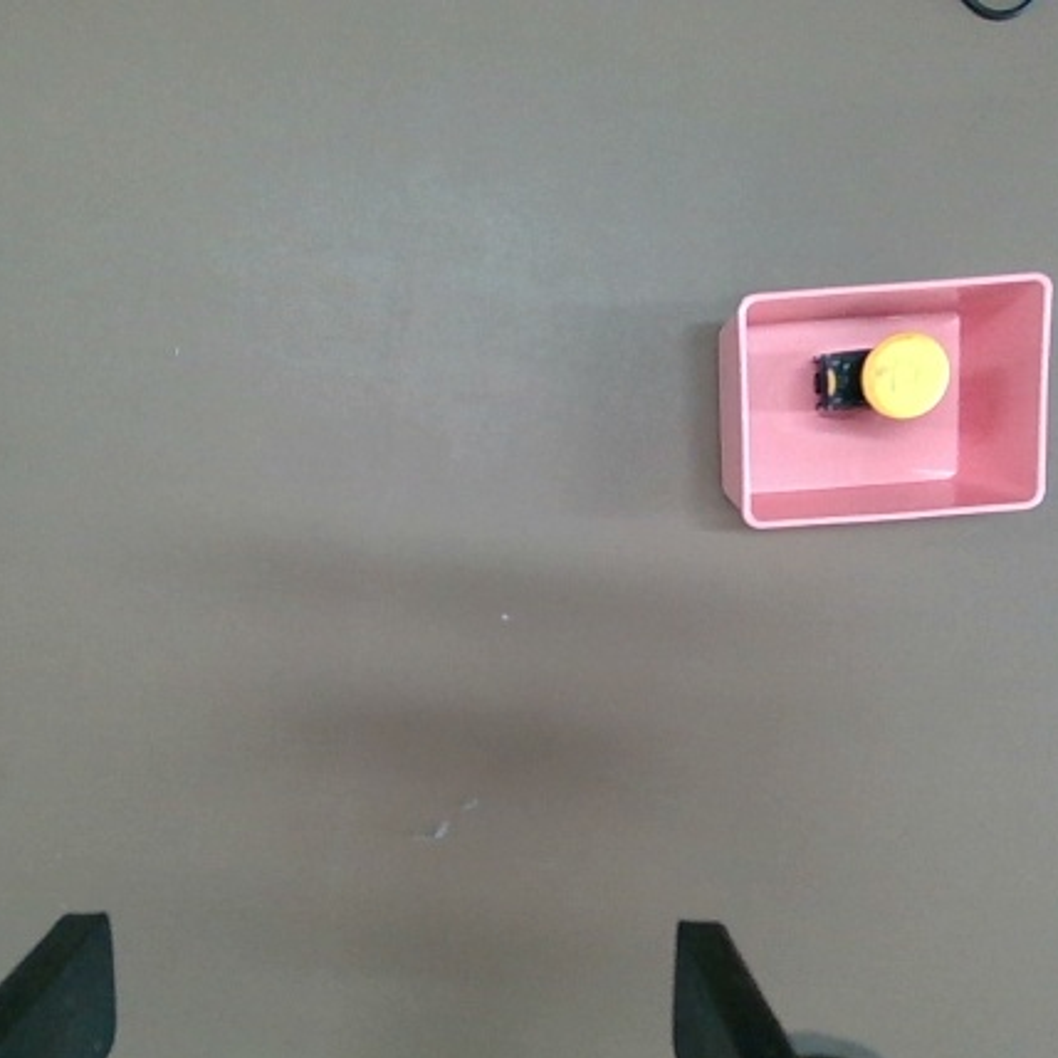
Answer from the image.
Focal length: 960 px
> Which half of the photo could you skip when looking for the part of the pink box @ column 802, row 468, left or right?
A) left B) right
A
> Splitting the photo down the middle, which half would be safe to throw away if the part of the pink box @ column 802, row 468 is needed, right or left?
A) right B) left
B
